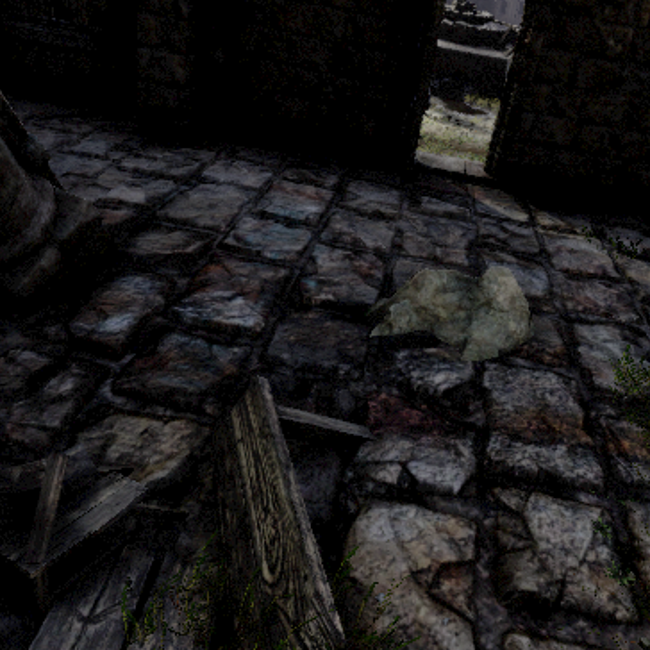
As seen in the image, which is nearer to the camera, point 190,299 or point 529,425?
point 529,425

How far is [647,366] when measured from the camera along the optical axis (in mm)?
5317

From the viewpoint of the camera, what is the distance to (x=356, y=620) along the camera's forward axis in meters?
3.00

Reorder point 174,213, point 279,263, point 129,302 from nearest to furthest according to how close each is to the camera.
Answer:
point 129,302 → point 279,263 → point 174,213

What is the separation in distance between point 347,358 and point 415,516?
5.09ft

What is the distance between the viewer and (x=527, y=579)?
11.7 feet

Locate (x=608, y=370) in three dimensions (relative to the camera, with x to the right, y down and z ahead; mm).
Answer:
(2653, 417, 5218)

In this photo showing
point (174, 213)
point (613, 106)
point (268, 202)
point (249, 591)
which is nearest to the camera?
point (249, 591)

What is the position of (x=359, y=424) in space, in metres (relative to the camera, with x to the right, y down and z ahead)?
(0.28, 0.72, 4.43)

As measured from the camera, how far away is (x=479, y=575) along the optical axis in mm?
3566

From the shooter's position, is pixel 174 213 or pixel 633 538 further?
pixel 174 213

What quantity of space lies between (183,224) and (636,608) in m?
5.43

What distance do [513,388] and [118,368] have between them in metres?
3.21

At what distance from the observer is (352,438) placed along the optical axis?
424 centimetres

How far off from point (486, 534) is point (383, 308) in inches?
93.0

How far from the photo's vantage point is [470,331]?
210 inches

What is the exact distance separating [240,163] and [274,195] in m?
1.16

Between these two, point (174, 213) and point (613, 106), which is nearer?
point (174, 213)

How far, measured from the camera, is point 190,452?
411cm

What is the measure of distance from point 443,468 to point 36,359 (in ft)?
10.4

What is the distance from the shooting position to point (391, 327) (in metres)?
5.34

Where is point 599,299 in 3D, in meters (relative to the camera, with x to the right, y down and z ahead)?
(3.14, -0.30, 6.27)

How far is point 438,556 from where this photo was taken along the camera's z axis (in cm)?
365
